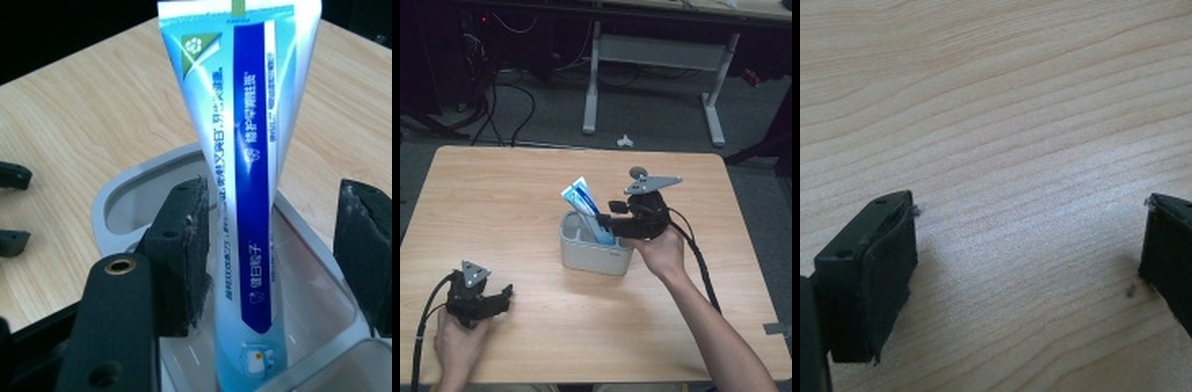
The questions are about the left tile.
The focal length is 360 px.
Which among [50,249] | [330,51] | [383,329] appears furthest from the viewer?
[330,51]

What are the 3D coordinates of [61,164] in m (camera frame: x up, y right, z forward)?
(0.030, -0.125, 0.354)

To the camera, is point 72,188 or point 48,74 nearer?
point 72,188

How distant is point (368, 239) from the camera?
7.9 centimetres

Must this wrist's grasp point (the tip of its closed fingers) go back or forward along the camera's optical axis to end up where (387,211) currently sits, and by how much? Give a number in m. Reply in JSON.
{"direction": "back", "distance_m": 0.031}

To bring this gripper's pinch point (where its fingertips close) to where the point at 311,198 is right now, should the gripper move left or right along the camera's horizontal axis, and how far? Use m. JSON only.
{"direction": "right", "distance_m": 0.070}

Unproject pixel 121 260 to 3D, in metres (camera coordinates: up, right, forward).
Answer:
(-0.013, -0.015, 0.075)

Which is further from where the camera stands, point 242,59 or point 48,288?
point 48,288

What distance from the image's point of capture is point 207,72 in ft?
0.404

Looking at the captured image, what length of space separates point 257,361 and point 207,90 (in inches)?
3.66

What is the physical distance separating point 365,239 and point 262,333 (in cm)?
5.6

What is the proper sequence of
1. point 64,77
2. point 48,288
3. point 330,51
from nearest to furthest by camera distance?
1. point 48,288
2. point 330,51
3. point 64,77

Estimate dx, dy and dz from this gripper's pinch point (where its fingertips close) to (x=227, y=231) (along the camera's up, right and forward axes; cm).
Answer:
(-0.5, -1.4, 0.5)

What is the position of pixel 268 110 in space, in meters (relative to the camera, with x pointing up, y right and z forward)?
(0.029, 0.024, 0.116)

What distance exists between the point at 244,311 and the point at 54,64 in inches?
17.25

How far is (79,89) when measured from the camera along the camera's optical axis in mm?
423

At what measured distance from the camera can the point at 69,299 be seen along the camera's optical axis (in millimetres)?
268

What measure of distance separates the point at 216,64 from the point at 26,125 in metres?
0.331

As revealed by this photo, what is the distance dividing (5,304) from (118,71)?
279mm

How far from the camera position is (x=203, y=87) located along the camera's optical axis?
0.407 ft

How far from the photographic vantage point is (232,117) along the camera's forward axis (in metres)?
0.119

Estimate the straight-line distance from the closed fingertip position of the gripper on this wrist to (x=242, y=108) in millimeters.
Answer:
37

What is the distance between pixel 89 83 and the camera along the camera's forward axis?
0.426 meters

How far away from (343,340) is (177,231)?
0.245 ft

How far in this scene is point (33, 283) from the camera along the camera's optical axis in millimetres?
280

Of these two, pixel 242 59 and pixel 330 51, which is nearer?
pixel 242 59

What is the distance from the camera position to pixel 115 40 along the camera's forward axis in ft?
1.564
